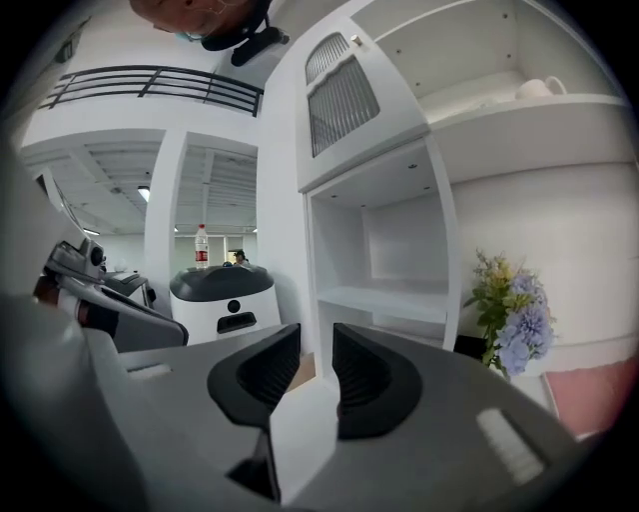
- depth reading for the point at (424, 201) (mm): 353
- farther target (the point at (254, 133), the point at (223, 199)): point at (223, 199)
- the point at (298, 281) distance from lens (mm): 835
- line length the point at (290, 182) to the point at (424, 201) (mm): 751
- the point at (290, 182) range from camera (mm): 865
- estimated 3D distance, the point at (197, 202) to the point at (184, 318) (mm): 3333
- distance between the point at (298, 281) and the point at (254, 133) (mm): 1671
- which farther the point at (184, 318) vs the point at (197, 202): point at (197, 202)
